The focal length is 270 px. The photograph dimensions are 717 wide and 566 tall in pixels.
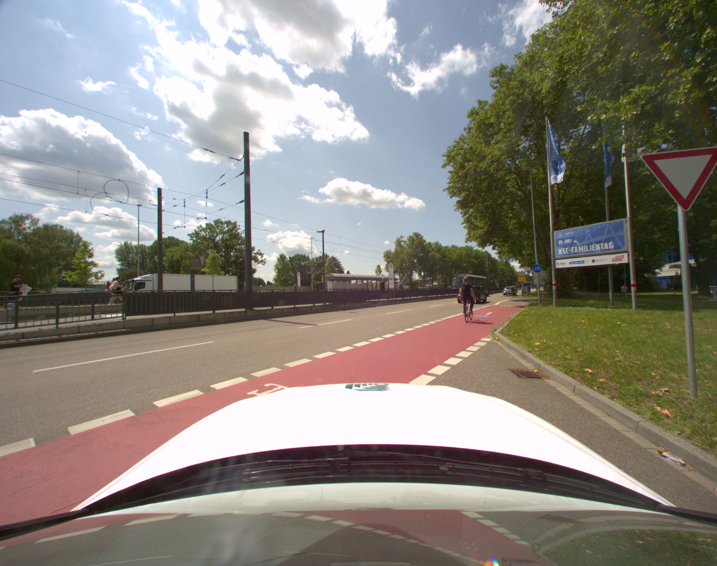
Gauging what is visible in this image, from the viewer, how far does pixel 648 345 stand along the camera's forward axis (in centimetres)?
515

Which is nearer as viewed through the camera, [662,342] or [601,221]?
[662,342]

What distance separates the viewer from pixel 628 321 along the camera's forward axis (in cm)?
808

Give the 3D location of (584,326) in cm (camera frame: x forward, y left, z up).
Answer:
(774, -636, -128)

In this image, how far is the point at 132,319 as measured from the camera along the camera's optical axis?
922 cm

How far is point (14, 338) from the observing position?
693cm

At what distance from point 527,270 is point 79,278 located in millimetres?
52075

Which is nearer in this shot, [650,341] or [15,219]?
[650,341]

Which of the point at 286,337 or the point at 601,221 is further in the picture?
the point at 601,221

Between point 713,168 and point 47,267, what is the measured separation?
230ft

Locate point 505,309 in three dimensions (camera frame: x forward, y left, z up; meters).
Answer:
(16.62, -8.79, -1.69)

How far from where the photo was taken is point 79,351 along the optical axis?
626 centimetres

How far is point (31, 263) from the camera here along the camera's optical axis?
41.4 meters

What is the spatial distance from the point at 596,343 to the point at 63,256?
68.7 m

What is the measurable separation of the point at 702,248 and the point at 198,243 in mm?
76341

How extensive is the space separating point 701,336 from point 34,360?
14056 mm

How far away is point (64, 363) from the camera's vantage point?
533 centimetres

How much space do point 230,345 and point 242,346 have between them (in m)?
0.39

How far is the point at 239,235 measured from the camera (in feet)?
180

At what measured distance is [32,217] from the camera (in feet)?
144

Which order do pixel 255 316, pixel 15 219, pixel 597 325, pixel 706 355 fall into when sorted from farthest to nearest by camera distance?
pixel 15 219 → pixel 255 316 → pixel 597 325 → pixel 706 355

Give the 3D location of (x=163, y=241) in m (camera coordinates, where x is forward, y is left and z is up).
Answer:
(19.42, 14.48, 2.81)

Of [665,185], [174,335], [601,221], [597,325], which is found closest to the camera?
[665,185]
